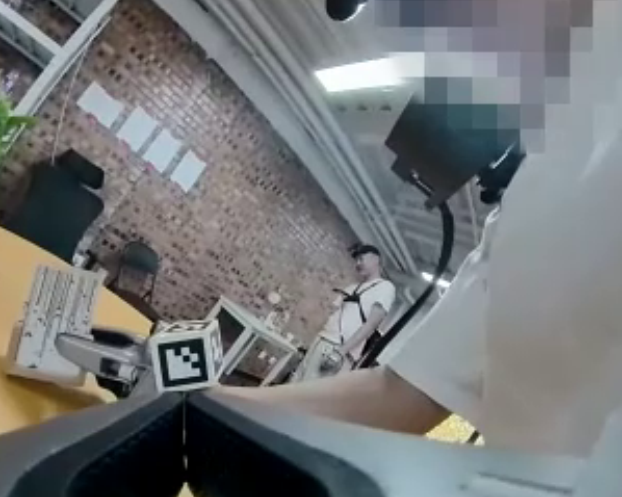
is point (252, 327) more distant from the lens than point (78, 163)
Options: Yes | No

Yes

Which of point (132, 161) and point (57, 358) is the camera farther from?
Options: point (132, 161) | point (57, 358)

point (132, 161)

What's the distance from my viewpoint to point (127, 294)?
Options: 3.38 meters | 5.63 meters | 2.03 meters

2.03 meters

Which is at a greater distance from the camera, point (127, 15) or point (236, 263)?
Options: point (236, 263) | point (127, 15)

point (236, 263)

